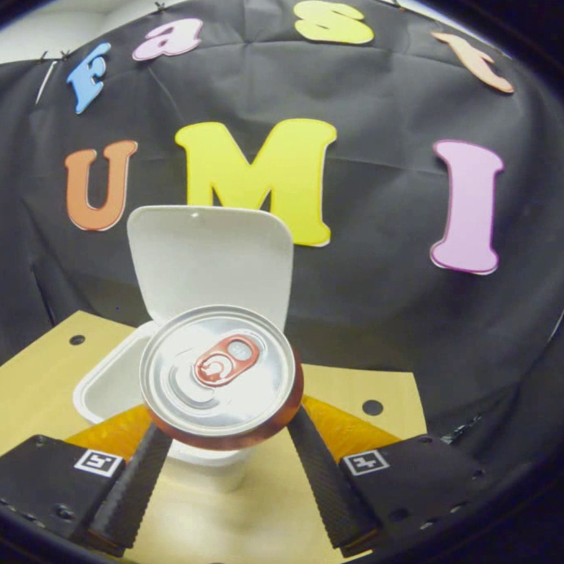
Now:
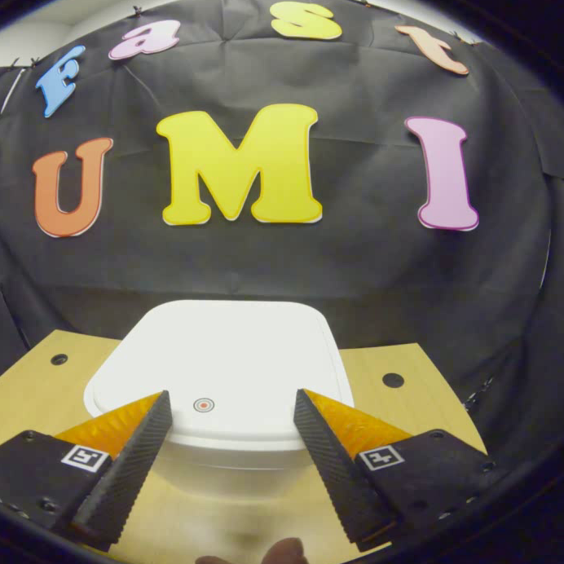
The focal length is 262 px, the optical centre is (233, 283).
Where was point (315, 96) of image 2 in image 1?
[336, 110]
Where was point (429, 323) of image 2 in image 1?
[426, 357]
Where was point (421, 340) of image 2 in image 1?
[416, 371]
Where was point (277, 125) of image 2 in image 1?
[292, 143]
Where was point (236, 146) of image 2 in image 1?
[250, 161]
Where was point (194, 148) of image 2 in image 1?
[209, 160]
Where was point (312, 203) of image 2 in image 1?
[321, 227]
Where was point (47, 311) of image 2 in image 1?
[73, 293]
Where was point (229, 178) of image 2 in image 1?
[241, 193]
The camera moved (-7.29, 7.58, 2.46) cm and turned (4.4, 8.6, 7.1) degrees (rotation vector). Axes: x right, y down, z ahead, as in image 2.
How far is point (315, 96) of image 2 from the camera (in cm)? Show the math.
Same point in image 1: (336, 110)
Lens distortion: too large to triangulate
Depth by eye: about 38.9 cm
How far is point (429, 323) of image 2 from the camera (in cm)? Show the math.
Same point in image 1: (426, 357)
Lens distortion: too large to triangulate
Depth by eye: about 51.5 cm
